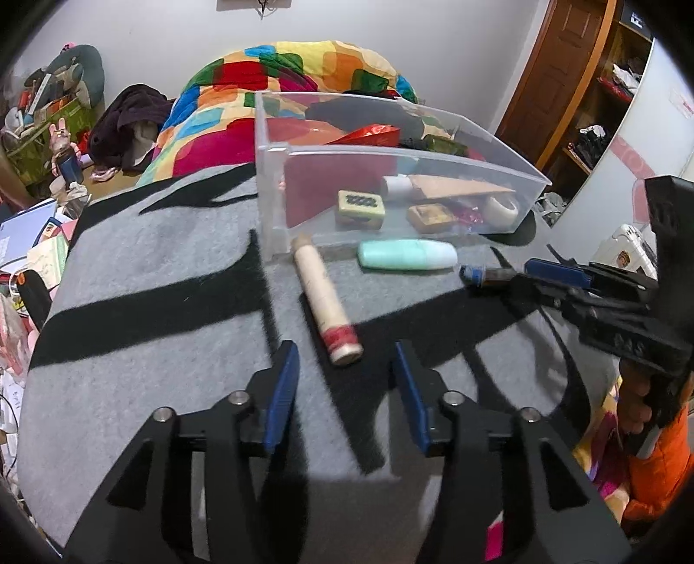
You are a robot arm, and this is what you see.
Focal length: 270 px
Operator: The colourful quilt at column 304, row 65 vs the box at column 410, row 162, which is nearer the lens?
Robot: box
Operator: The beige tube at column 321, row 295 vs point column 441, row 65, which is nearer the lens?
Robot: beige tube at column 321, row 295
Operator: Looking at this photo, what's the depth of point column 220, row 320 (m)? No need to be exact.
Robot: 0.13
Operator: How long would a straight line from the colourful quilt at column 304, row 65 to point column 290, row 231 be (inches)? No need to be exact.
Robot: 31
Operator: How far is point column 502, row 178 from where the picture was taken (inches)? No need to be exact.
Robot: 6
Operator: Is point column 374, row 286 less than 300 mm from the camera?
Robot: Yes.
